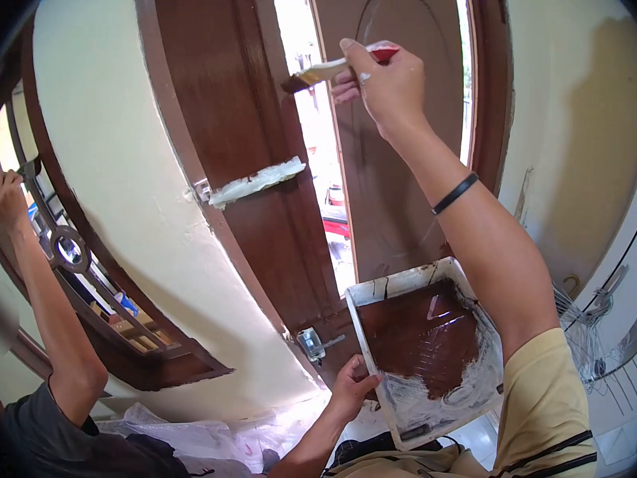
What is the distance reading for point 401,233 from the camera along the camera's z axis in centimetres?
60.9

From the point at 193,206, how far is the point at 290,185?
18.3cm

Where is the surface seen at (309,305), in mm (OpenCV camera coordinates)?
(-25, 168, 603)

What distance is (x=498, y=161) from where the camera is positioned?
602 millimetres

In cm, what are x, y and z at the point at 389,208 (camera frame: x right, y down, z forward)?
(16.3, -7.1, 54.6)

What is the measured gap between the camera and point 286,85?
275 mm

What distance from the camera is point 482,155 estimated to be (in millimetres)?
558

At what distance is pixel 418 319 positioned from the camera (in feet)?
1.756

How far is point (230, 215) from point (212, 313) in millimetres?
321

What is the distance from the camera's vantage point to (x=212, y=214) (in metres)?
0.428

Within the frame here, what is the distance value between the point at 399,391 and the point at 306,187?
1.313 feet

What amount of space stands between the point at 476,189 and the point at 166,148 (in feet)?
1.390

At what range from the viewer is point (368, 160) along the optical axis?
0.446m

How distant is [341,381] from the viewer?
14.51 inches

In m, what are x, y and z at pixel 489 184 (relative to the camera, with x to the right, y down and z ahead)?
(0.558, -0.181, 0.646)

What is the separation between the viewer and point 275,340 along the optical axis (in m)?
0.721
